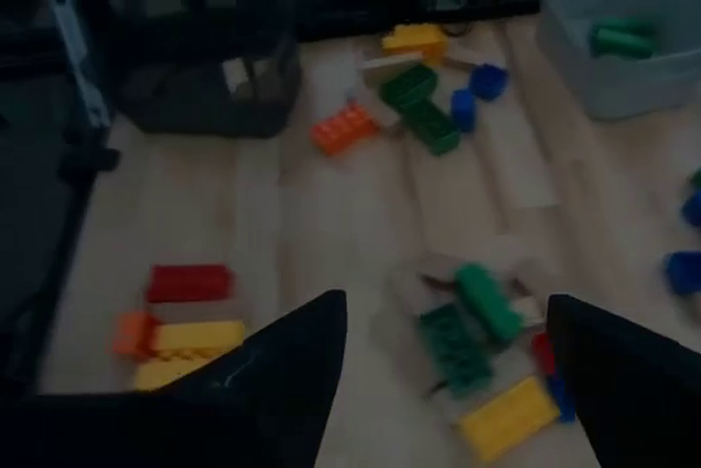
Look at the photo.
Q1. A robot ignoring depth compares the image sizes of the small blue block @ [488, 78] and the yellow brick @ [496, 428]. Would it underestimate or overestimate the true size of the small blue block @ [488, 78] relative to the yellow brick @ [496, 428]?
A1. underestimate

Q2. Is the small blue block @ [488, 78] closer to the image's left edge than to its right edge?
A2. no

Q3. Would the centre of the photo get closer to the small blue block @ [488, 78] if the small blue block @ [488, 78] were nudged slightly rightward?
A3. no

